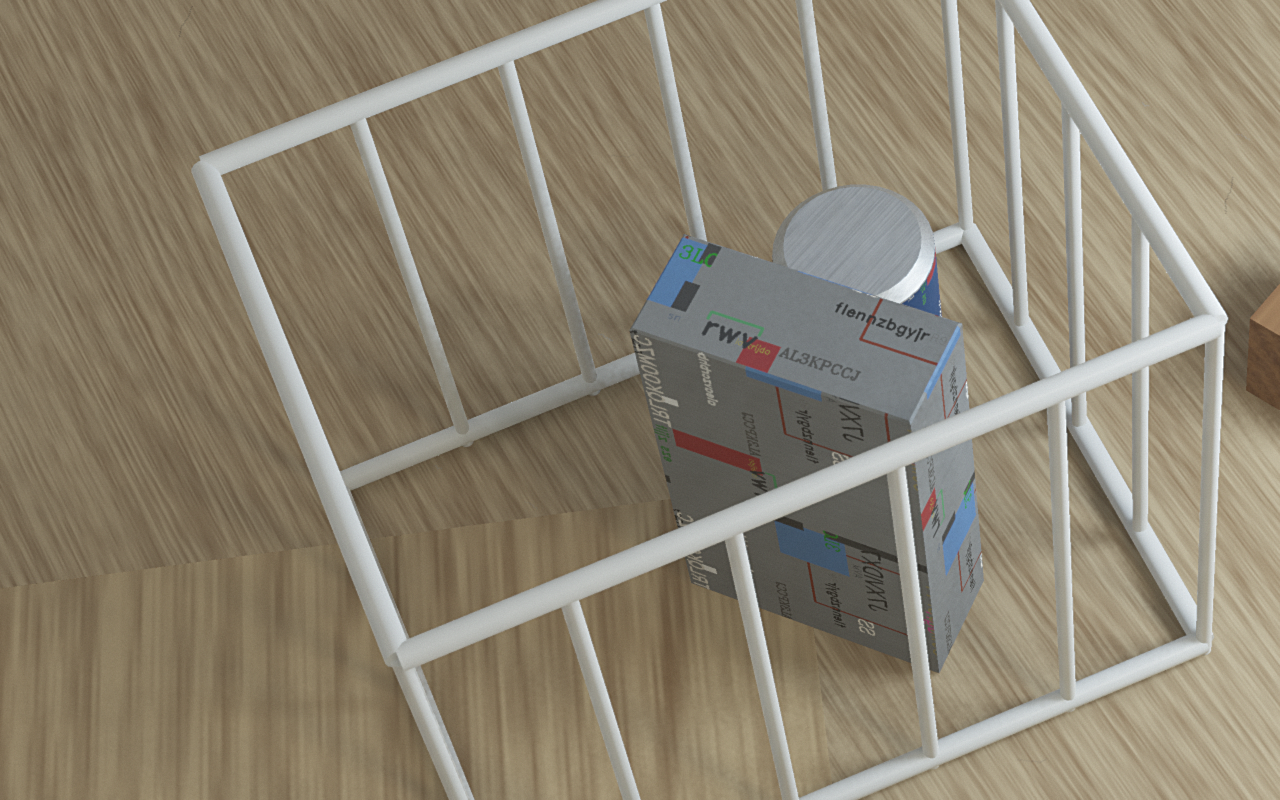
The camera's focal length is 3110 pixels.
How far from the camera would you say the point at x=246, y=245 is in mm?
957mm
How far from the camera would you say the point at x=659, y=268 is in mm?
1180mm
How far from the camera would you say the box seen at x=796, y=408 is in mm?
961mm
